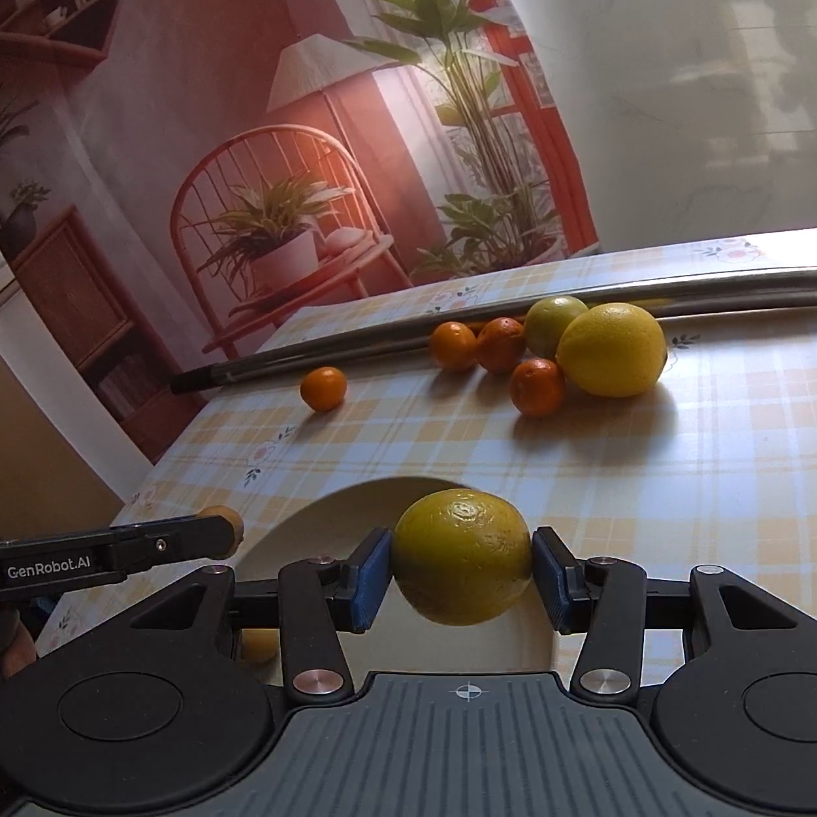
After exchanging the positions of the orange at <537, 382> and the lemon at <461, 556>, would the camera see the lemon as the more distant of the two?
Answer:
Yes.
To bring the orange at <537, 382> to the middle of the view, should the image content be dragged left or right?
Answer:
Left.
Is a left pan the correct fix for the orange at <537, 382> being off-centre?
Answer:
No.
